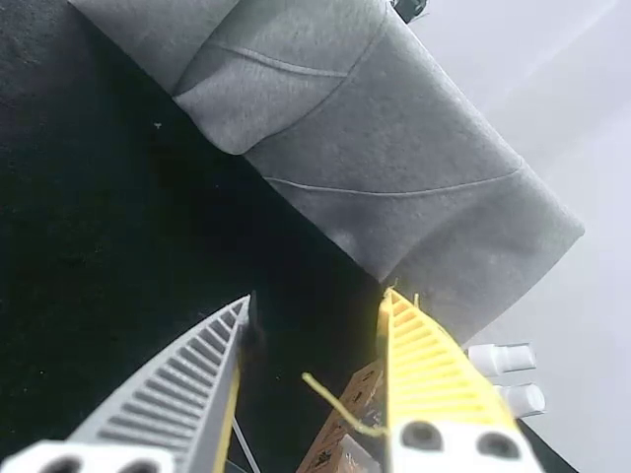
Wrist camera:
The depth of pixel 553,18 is 124.1 cm.
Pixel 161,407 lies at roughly 8.4 cm from the camera.
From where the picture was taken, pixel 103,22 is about 43.8 cm away.
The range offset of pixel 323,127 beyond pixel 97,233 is 10.9 cm.
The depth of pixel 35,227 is 27.2 cm.
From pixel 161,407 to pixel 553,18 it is 149.3 cm.
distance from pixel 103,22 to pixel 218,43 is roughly 13.8 cm
